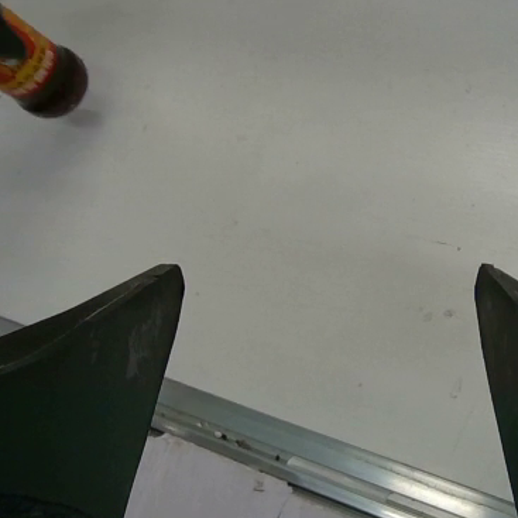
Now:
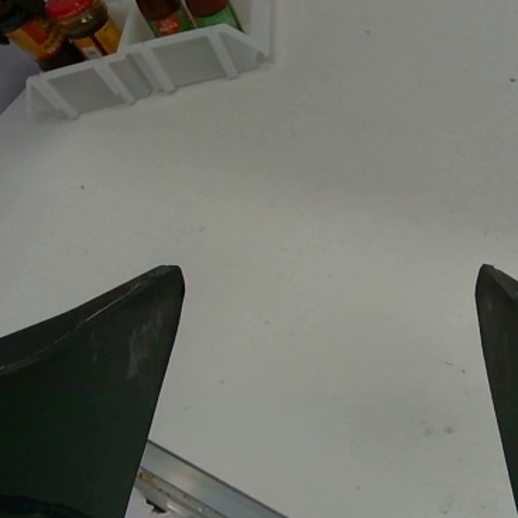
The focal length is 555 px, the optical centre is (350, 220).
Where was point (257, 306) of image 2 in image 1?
[222, 207]
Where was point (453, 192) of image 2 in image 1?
[426, 47]
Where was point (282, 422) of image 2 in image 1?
[270, 328]
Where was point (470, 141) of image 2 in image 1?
out of view
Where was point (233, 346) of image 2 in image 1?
[203, 254]
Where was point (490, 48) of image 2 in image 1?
out of view
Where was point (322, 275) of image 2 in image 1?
[289, 163]
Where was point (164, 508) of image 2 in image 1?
[162, 430]
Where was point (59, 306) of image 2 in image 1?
[4, 236]
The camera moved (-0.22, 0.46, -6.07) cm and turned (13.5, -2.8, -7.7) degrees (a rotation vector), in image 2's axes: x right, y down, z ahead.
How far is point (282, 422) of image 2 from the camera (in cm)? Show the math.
Same point in image 1: (270, 328)
Lens distortion: small
With the camera's turn undone = (270, 328) rotated by (-13.5, 2.8, 7.7) degrees = (269, 460)
Parallax in y = 460 - 422 = 38 px
Pixels from centre = 460 - 220 = 240 px
Depth = (focal length * move down - pixels from centre * move ahead) / parallax = (555 * 0.46 - 240 * (-6.07)) / 38 = (255.3 - (-1456.8)) / 38 = 1712.1 / 38 = 45.1 cm
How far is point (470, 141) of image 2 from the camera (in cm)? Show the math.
Same point in image 1: out of view, so can't triangulate
Depth by eye: about 57.3 cm
